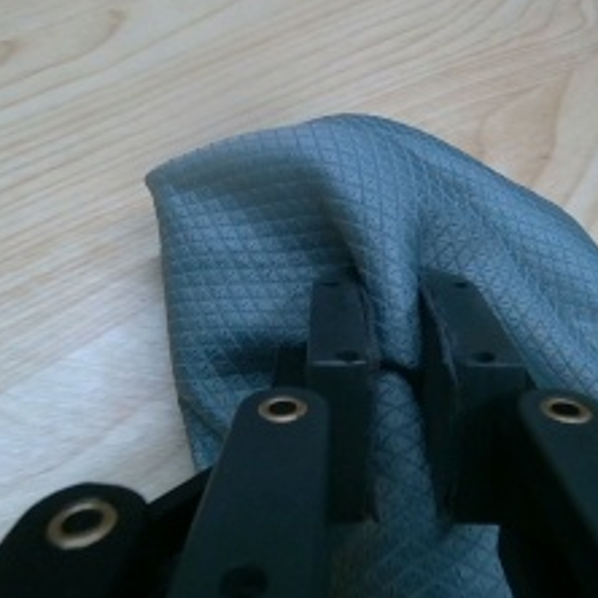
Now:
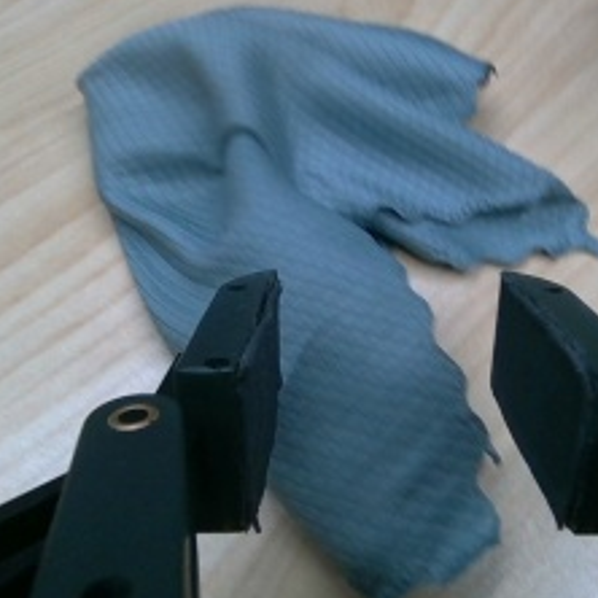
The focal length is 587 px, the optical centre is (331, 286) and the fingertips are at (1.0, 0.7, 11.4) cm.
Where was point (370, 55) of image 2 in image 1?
[524, 240]
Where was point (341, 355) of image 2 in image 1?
out of view
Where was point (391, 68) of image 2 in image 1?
[546, 266]
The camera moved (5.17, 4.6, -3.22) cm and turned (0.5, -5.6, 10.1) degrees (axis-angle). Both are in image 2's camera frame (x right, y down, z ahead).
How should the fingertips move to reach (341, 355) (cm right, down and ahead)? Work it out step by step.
In image 1: out of view, so can't triangulate
Depth ~ 10.2 cm
Right of the camera = (x - centre x) * depth / focal length = (341 - 331) * 10.2 / 587 = 0.2 cm
Down from the camera = (y - centre y) * depth / focal length = (355 - 286) * 10.2 / 587 = 1.2 cm
From the fingertips = (right, down, depth) - fingertips = (0.2, 1.2, 10.2) - (1.0, 0.7, 11.4) = (-0.8, 0.5, -1.2) cm
Is that point where the fingertips would close? yes
